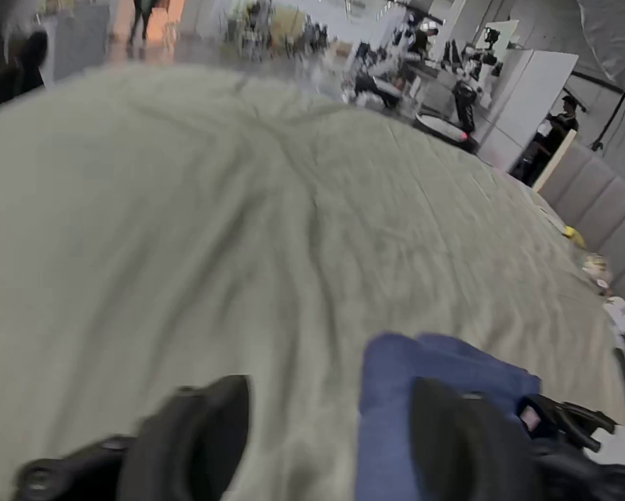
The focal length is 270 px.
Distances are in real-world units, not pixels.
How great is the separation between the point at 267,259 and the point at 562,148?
4.782 feet

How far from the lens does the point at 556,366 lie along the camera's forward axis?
0.269 metres

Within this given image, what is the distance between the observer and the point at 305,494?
0.128 m

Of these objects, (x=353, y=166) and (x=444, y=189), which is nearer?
(x=353, y=166)

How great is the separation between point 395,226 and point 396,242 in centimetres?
3.7

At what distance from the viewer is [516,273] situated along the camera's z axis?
403mm

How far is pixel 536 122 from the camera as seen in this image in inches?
76.12

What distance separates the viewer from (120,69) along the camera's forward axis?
0.667 metres

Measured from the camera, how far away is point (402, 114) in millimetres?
3515

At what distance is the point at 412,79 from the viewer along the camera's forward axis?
146.49 inches

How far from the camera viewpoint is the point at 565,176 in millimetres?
856

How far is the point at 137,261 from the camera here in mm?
212

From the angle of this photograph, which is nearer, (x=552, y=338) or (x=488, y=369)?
(x=488, y=369)

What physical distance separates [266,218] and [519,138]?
3136mm

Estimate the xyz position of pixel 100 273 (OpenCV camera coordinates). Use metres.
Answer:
(-0.182, 0.018, 0.192)

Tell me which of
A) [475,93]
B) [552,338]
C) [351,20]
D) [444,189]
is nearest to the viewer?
[552,338]

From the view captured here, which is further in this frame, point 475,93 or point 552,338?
point 475,93

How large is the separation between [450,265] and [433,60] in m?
4.054

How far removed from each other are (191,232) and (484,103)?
404.3cm

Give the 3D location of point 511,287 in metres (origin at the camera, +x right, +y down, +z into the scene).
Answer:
(0.321, 0.058, 0.367)

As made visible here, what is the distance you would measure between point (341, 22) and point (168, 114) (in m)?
6.554

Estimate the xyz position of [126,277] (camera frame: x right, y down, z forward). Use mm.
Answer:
(-157, 21, 199)

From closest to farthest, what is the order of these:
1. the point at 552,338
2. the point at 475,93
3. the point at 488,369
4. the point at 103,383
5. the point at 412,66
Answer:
the point at 103,383
the point at 488,369
the point at 552,338
the point at 475,93
the point at 412,66
